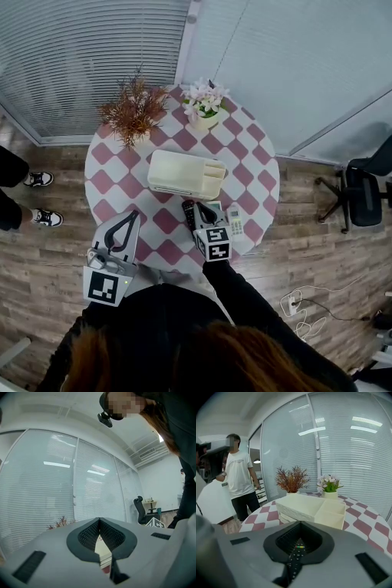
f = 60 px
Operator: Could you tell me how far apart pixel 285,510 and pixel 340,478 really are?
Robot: 613 millimeters
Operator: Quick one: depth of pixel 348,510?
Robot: 232 millimeters
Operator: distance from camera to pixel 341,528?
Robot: 106 millimeters
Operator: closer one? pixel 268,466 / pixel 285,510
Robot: pixel 285,510
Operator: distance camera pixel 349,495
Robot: 452 millimeters
